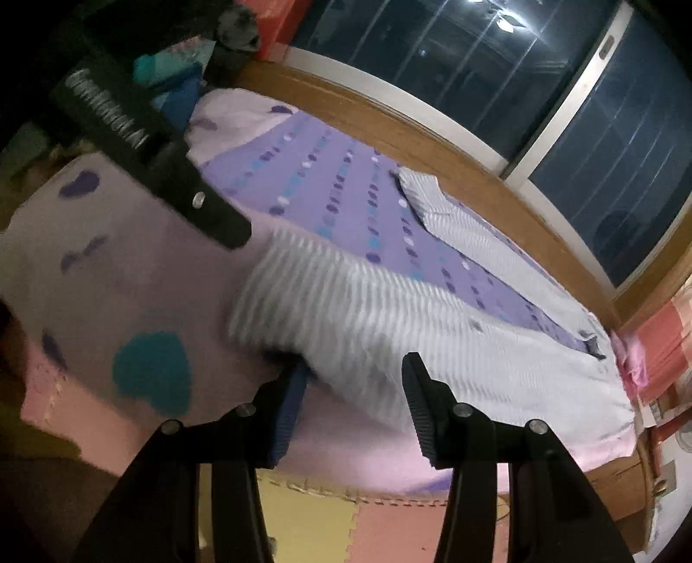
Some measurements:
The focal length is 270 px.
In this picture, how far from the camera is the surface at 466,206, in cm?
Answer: 43.5 cm
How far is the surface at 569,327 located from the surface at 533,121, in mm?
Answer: 446 mm
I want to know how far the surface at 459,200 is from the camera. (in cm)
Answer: 43.0 cm
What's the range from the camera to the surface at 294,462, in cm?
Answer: 11.4 cm
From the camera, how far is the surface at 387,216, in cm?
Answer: 31.4 cm
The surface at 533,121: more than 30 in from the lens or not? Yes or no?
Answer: no
